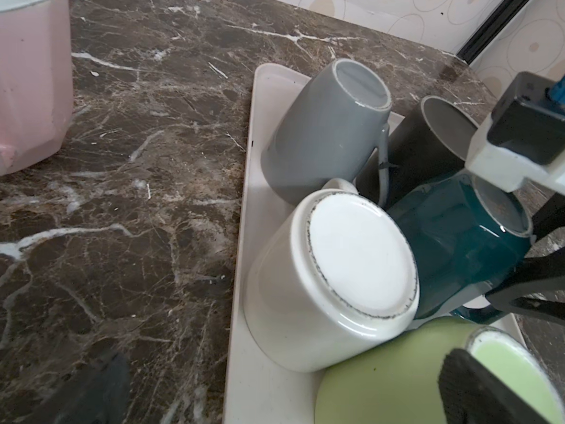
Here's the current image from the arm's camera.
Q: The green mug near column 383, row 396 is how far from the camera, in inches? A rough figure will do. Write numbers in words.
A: six inches
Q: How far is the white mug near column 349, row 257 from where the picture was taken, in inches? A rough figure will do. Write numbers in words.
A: seven inches
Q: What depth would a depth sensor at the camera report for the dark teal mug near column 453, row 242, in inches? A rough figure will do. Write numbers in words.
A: eight inches
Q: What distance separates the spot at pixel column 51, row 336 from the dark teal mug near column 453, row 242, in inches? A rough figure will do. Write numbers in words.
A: nine inches
